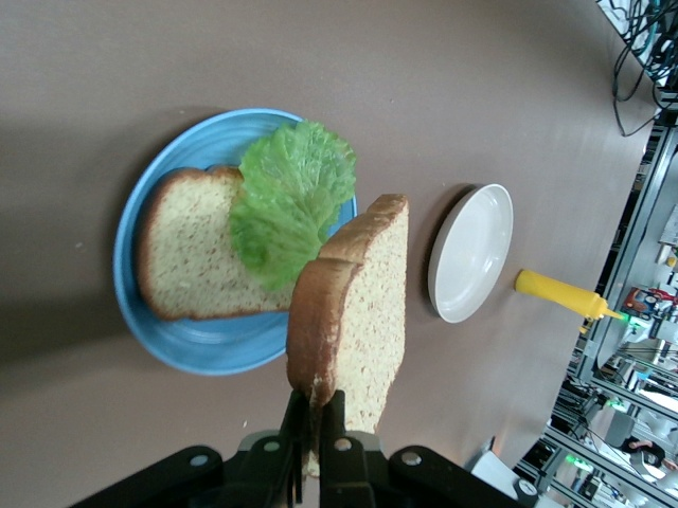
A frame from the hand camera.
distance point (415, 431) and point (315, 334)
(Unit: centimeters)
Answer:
60.7
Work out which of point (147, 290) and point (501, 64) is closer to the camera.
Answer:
point (147, 290)
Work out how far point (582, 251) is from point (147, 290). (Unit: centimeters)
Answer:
113.5
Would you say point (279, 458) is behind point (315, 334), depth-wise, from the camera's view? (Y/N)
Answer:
N
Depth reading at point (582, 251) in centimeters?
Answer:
109.3
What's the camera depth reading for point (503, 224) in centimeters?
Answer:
61.0
